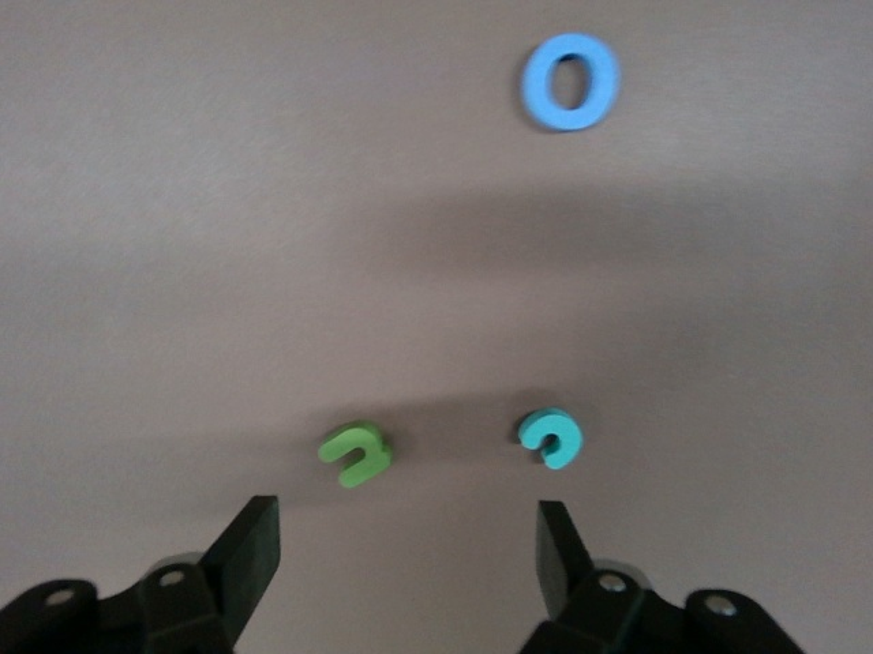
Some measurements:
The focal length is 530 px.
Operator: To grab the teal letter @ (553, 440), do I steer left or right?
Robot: Right
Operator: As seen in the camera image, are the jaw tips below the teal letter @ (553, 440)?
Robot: Yes
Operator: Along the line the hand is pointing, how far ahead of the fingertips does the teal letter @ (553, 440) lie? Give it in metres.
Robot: 0.07 metres
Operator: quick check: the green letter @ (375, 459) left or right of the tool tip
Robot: Left
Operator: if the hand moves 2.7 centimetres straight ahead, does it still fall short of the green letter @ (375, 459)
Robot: Yes
